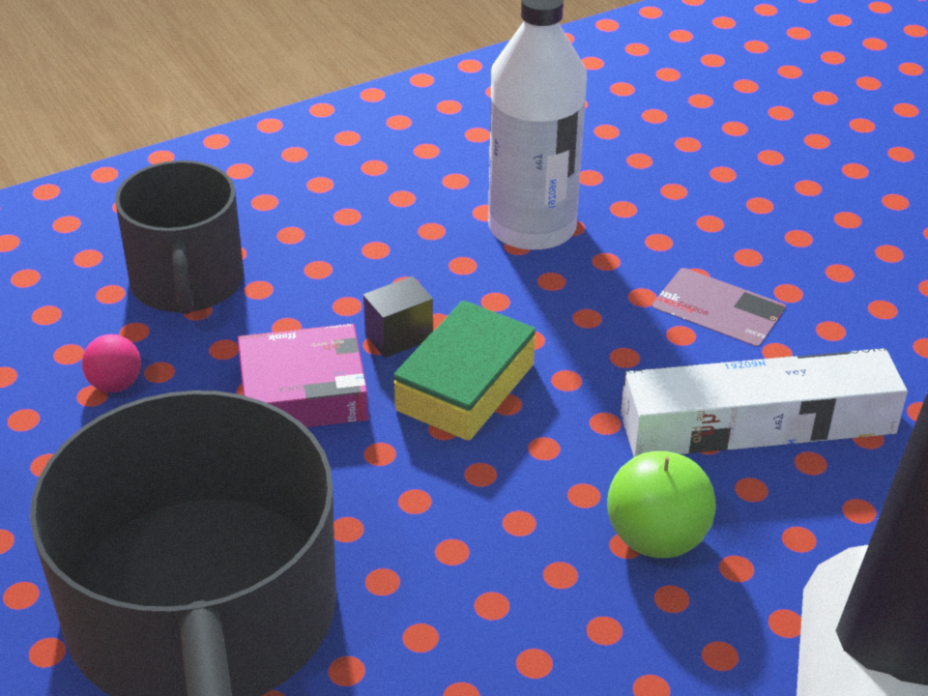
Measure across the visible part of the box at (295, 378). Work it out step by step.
Actual size ≈ 8.1 cm
Opposite edges: (242, 384), (363, 371)
Size in the image = √((363 - 242)² + (384 - 371)²) = 122 px
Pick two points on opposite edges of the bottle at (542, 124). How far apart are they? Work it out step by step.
Actual size ≈ 6.8 cm
Opposite edges: (490, 123), (583, 125)
Size in the image = √((583 - 490)² + (125 - 123)²) = 93 px
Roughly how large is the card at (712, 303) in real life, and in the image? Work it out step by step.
Actual size ≈ 8.5 cm
Opposite edges: (666, 286), (772, 326)
Size in the image = √((772 - 666)² + (326 - 286)²) = 113 px
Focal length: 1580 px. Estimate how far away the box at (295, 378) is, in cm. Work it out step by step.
Distance = focal length · actual size / size in the image = 1580 · 8.1 / 122 = 104.9 cm
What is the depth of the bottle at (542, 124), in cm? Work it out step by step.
Distance = focal length · actual size / size in the image = 1580 · 6.8 / 93 = 115.5 cm
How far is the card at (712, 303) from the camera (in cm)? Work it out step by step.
Distance = focal length · actual size / size in the image = 1580 · 8.5 / 113 = 118.8 cm
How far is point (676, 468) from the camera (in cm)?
95.9
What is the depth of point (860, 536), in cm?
100.0
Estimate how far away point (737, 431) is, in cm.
104.6
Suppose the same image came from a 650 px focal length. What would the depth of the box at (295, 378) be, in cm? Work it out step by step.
Distance = focal length · actual size / size in the image = 650 · 8.1 / 122 = 43.2 cm
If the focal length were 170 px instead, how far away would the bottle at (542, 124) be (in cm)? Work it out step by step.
Distance = focal length · actual size / size in the image = 170 · 6.8 / 93 = 12.4 cm
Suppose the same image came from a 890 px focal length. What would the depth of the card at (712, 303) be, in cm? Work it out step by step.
Distance = focal length · actual size / size in the image = 890 · 8.5 / 113 = 66.9 cm
